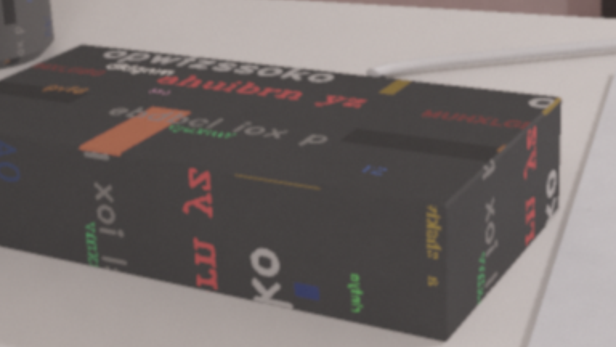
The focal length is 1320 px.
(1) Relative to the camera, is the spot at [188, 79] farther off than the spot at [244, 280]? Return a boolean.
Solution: True
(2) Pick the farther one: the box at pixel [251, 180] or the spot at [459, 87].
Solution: spot at [459, 87]
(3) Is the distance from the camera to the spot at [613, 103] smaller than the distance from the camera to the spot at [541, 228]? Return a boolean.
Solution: False
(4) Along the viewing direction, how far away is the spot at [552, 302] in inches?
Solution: 14.1
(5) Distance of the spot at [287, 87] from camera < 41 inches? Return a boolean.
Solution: True
